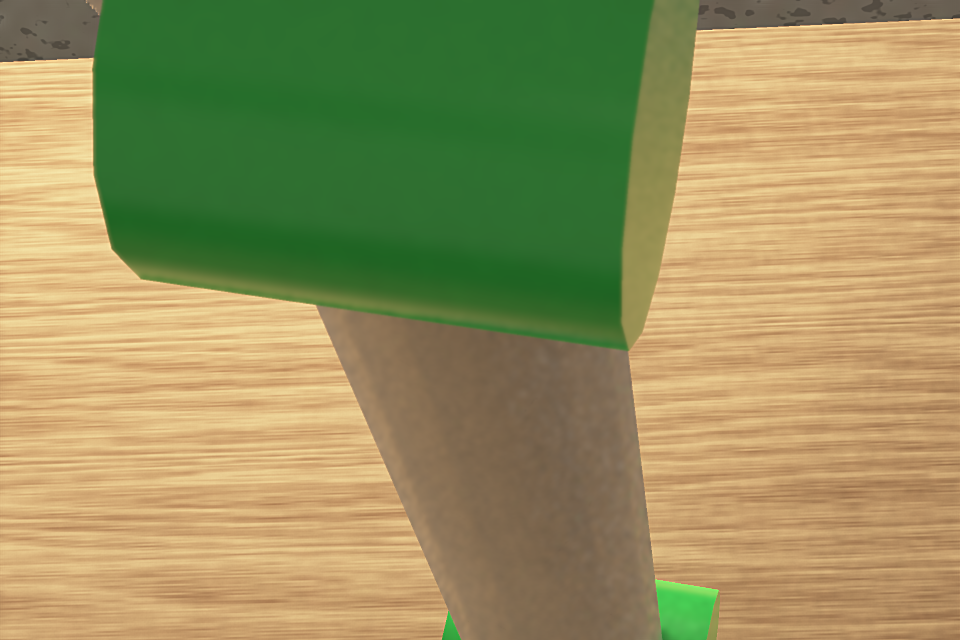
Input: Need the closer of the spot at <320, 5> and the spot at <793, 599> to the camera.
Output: The spot at <320, 5>.
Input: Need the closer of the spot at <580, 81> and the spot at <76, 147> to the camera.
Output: The spot at <580, 81>.
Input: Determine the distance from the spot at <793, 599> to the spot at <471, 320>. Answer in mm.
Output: Around 519 mm.
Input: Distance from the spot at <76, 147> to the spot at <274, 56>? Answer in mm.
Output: Around 653 mm.
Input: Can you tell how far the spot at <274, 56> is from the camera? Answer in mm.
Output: Around 264 mm.
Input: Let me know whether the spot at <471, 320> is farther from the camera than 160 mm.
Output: Yep.
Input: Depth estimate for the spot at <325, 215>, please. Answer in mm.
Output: Around 269 mm.
